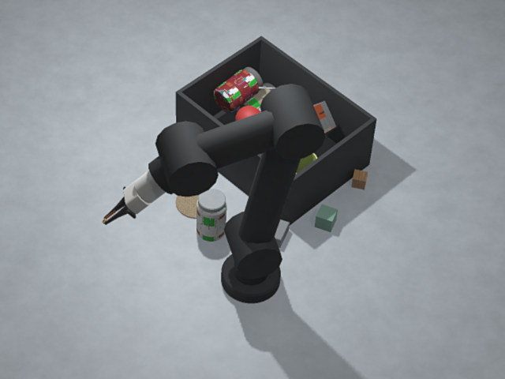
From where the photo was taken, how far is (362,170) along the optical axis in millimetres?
3365

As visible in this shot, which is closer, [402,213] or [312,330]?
[312,330]

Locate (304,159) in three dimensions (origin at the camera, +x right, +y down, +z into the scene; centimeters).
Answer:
(12.8, -7.3, 329.2)

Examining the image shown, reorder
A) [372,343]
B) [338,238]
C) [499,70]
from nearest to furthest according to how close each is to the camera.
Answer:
[372,343]
[338,238]
[499,70]

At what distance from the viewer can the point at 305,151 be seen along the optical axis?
2734 mm

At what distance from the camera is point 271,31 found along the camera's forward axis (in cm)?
368.6

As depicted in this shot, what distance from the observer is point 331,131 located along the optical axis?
340.6cm

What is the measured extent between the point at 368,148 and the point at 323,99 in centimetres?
17.0

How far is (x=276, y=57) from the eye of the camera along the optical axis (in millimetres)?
3407

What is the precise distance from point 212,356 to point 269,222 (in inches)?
13.27

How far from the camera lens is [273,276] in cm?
309.2

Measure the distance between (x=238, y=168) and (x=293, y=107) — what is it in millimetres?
583

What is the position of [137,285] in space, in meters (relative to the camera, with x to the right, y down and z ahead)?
(-0.268, 0.224, 3.103)

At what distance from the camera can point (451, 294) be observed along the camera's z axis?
3.122 m

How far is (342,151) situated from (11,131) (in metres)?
0.858

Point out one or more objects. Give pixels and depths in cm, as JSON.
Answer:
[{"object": "block", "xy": [282, 232], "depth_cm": 318.3}]

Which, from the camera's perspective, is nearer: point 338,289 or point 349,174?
point 338,289

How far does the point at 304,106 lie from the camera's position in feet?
8.872
